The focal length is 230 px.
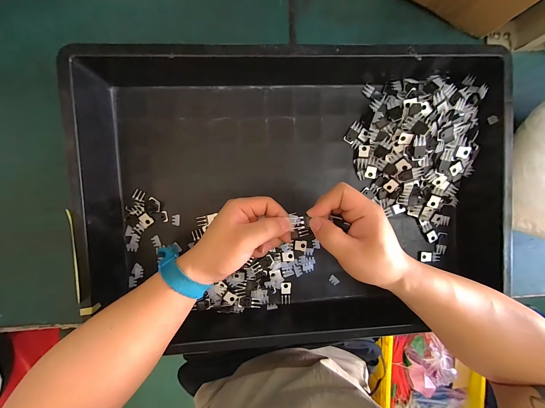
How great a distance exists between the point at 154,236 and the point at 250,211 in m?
0.174

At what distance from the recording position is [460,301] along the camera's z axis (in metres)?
0.241

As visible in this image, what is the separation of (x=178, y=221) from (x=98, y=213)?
106mm

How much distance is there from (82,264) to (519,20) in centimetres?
71.1

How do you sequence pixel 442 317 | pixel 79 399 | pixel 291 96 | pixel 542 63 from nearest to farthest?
pixel 79 399 → pixel 442 317 → pixel 291 96 → pixel 542 63

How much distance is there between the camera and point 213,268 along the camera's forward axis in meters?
0.233

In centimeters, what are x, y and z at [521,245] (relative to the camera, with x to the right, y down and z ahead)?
(42.5, 7.0, 39.3)

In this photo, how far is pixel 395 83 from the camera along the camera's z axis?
13.50 inches

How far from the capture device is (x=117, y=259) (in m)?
0.334

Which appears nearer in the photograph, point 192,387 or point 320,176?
point 320,176

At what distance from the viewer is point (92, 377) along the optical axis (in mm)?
217

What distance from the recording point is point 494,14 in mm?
325

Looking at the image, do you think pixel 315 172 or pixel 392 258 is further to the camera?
pixel 315 172

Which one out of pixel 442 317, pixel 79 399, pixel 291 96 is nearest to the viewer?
pixel 79 399

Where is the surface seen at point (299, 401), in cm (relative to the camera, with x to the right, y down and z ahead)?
(3.3, 24.6, 28.6)

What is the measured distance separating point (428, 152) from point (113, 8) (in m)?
0.495

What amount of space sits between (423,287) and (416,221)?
0.163 meters

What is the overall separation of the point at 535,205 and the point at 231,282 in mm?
429

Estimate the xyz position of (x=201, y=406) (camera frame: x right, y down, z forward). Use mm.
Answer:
(-137, 392, 444)

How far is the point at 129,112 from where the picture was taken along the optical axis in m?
0.323

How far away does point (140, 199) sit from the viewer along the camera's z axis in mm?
330

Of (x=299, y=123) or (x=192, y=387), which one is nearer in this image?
(x=299, y=123)

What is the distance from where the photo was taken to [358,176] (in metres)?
0.357
